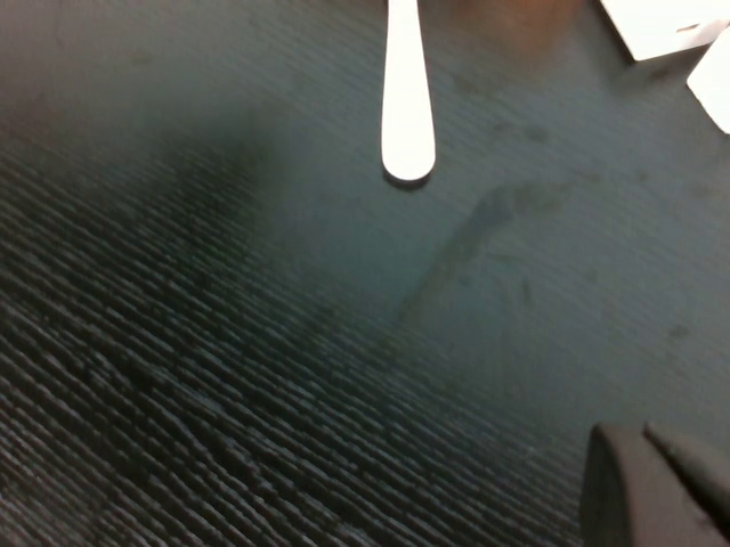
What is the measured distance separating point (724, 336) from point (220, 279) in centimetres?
19.6

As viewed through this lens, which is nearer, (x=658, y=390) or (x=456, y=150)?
(x=658, y=390)

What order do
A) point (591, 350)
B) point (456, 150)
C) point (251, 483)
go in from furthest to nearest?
point (456, 150) → point (591, 350) → point (251, 483)

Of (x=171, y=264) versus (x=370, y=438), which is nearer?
(x=370, y=438)

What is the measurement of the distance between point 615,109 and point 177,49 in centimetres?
19.6

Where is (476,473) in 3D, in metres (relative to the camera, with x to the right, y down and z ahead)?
(0.040, 0.066, 0.246)

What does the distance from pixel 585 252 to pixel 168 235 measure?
0.168 m

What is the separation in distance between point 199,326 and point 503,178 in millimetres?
139

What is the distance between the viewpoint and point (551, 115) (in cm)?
30.5

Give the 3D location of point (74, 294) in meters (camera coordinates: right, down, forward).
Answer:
(-0.110, 0.002, 0.266)

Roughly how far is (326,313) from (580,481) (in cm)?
11.0

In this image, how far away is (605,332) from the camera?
268 mm

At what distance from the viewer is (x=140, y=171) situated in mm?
287

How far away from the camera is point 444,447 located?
0.249m

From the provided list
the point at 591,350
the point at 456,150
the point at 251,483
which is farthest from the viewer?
the point at 456,150

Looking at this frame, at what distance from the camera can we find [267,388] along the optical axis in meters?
0.255

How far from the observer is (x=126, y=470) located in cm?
24.3

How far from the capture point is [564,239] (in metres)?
0.282

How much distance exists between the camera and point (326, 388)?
256 mm

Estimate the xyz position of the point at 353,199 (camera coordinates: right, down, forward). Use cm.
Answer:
(-0.4, -3.7, 28.6)

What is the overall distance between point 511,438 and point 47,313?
179 mm

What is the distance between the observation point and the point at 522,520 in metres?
0.241

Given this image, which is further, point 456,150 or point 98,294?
point 456,150
